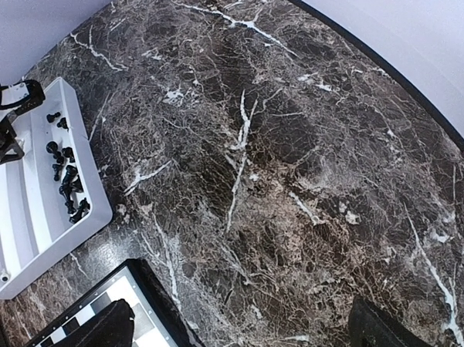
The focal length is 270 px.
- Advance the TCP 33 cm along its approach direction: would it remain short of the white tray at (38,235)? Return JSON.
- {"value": false}
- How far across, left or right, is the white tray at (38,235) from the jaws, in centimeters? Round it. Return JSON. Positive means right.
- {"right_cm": -29}
